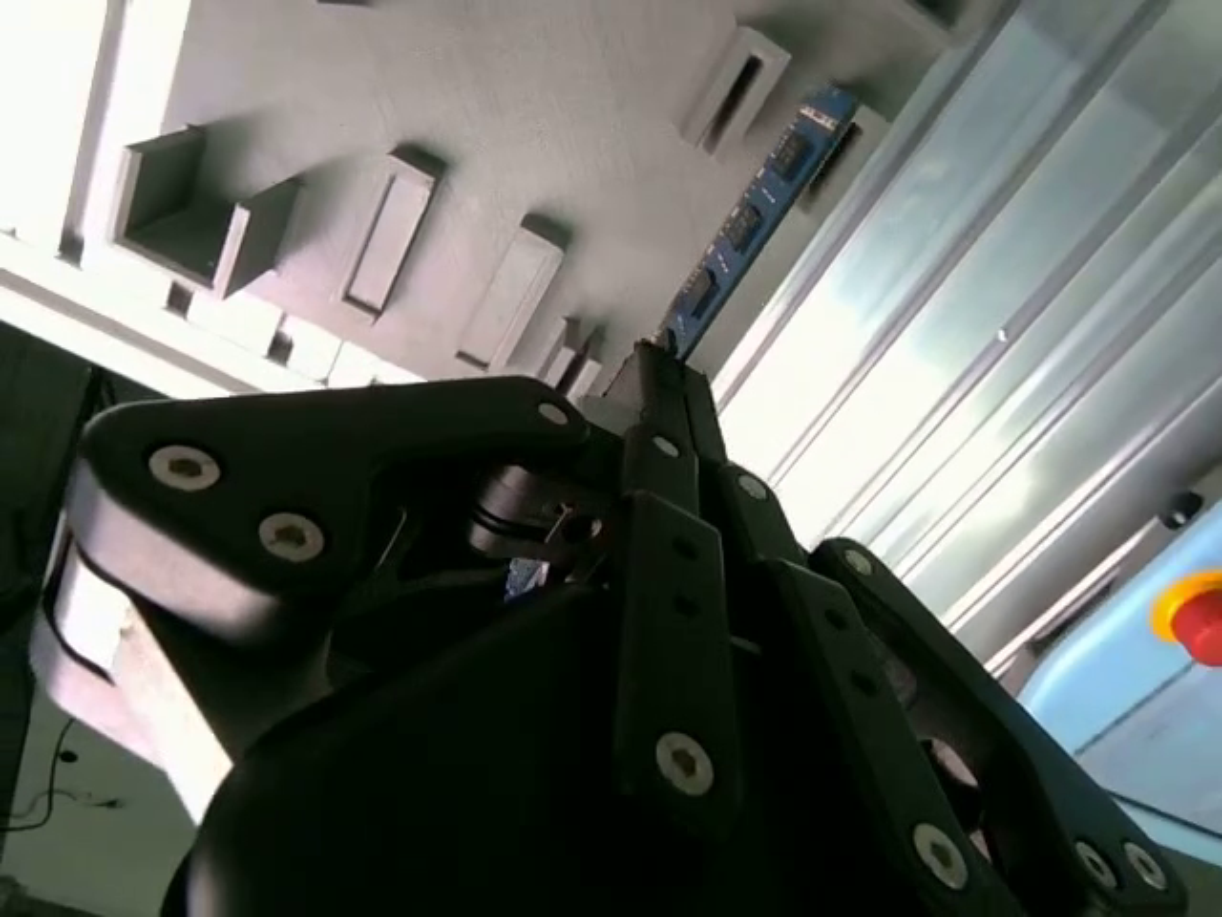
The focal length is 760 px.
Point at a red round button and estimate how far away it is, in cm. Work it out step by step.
Location: (1198, 619)
Endpoints: (1196, 597), (1196, 660)
Size in the image = 660 − 597 = 63 px
Physical size ≈ 2.3 cm
Distance from the camera = focal length × physical size ÷ size in the image = 760 × 2.3 ÷ 63 = 27.7 cm
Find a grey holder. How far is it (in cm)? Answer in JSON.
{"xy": [214, 247], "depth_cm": 24.8}
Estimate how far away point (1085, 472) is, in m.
0.31
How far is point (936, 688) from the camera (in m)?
0.11
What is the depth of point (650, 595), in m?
0.09
